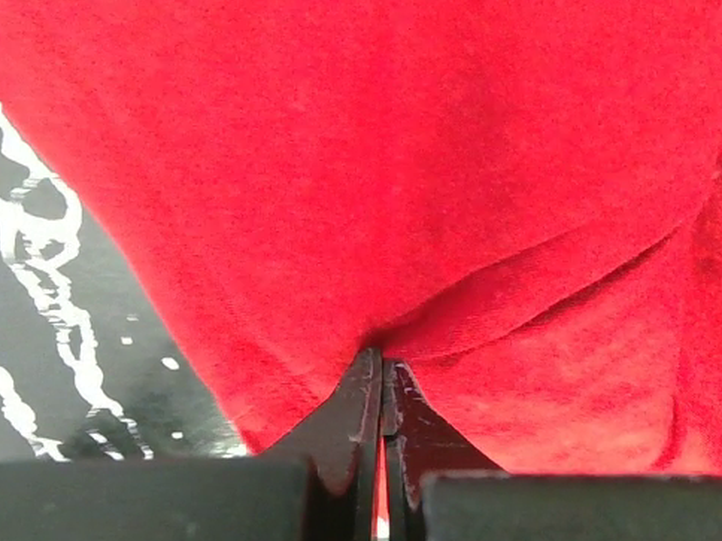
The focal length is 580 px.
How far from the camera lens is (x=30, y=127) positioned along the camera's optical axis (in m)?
0.14

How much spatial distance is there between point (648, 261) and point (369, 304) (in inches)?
2.51

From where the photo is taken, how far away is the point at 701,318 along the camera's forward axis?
0.14 metres

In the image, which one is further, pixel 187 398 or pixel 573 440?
pixel 187 398

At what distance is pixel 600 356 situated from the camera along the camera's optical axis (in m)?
0.14

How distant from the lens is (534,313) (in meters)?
0.13

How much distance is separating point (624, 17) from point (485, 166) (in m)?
0.04

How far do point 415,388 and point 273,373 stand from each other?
0.05 metres

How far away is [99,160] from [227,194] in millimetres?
33

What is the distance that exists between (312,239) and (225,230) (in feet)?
0.07

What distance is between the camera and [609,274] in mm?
127

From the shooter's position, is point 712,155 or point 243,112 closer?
point 712,155

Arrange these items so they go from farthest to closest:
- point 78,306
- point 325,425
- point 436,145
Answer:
point 78,306 → point 436,145 → point 325,425

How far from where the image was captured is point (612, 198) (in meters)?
0.12

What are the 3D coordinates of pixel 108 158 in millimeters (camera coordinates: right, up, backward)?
(-60, 27, -143)

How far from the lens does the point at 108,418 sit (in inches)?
7.94

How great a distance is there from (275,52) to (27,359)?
0.14m

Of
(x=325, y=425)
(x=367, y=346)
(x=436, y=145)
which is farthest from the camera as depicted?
(x=367, y=346)

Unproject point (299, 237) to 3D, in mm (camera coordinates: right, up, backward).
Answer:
(-14, 8, -137)

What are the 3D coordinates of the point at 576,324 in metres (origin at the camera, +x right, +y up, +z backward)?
(0.051, -0.013, -0.133)

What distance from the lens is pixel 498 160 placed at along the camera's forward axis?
0.12 metres

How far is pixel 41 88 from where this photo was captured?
140 mm

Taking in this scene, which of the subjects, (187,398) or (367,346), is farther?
(187,398)
